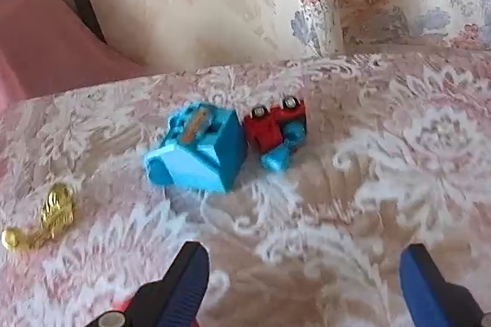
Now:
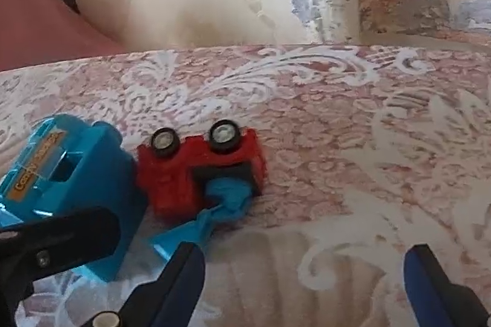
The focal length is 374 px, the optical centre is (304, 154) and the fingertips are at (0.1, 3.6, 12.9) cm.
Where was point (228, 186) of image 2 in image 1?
[295, 127]
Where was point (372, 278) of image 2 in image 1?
[367, 160]
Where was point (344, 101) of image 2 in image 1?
[342, 86]
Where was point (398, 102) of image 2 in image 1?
[372, 84]
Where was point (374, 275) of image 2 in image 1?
[368, 159]
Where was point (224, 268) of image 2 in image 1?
[297, 168]
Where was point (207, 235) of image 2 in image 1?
[287, 153]
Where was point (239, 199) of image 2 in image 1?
[300, 133]
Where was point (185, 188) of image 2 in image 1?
[275, 131]
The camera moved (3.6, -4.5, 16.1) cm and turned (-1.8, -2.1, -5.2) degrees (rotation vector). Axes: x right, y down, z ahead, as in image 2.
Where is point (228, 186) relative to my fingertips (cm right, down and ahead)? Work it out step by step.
Same point in image 1: (295, 127)
Lens distortion: small
Without the rotation = (295, 127) rotated by (1.8, 2.1, 5.2) degrees = (312, 115)
Shift in x = 312 - 228 = 84 px
Pixels from centre = 312 - 304 = 8 px
Depth = (focal length × move right - pixels from centre × move ahead) / shift = (374 × 3.6 - 8 × 16.1) / 84 = (1346.4 - 128.8) / 84 = 1217.6 / 84 = 14.5 cm
Right of the camera = (x - centre x) × depth / focal length = (228 - 304) × 14.5 / 374 = -2.9 cm
Down from the camera = (y - centre y) × depth / focal length = (186 - 154) × 14.5 / 374 = 1.2 cm
From the fingertips = (right, down, depth) - fingertips = (-2.9, 1.2, 14.5) - (0.1, 3.6, 12.9) = (-3.0, -2.4, 1.6) cm
If I closed now, would that point be between the fingertips? no
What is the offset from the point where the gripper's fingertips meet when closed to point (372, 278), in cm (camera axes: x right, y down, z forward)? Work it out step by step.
Same point in image 1: (367, 160)
Lens distortion: small
Without the rotation = (367, 160) rotated by (1.8, 2.1, 5.2) degrees = (381, 155)
Shift in y = 155 - 278 = -123 px
Pixels from centre = 155 - 154 = 1 px
Depth = (focal length × move down - pixels from centre × move ahead) / shift = (374 × (-4.5) - 1 × 16.1) / (-123) = (-1683 - 16.1) / (-123) = -1699.1 / (-123) = 13.8 cm
Right of the camera ≈ 2.6 cm
Down from the camera ≈ 4.8 cm
From the fingertips = (right, down, depth) - fingertips = (2.6, 4.8, 13.8) - (0.1, 3.6, 12.9) = (2.5, 1.2, 0.9) cm
If I closed now, would that point be between the fingertips? maybe
